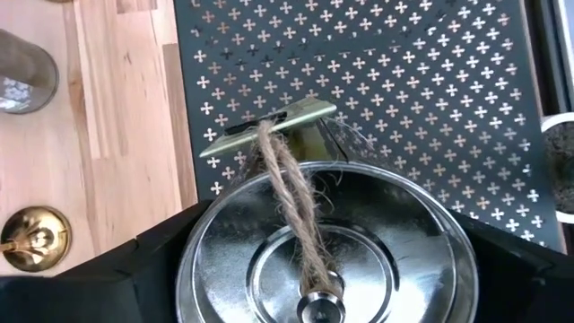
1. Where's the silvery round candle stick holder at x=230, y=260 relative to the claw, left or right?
Left, no doubt.
